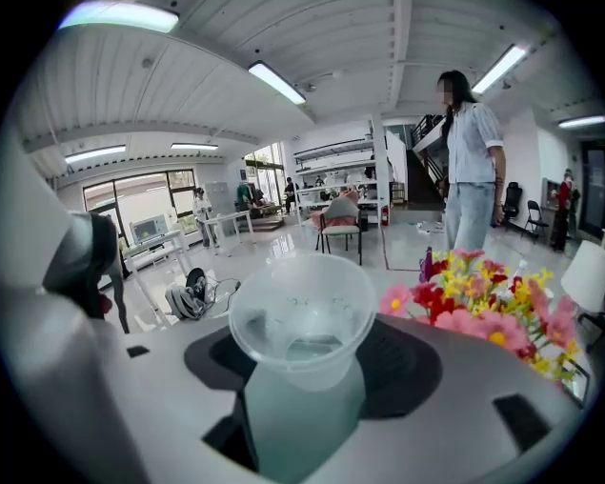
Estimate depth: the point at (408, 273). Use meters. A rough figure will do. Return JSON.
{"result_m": 1.30}
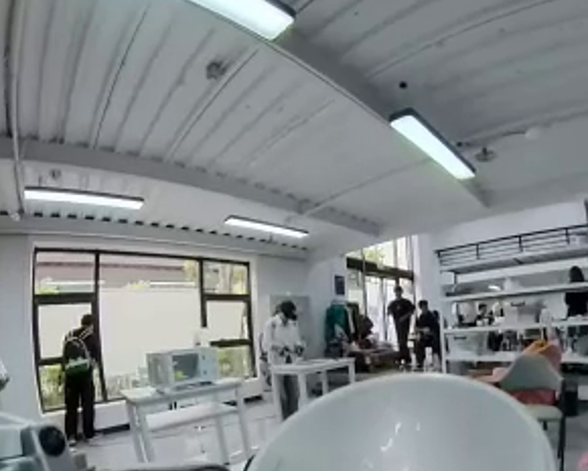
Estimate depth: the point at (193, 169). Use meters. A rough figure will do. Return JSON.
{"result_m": 3.64}
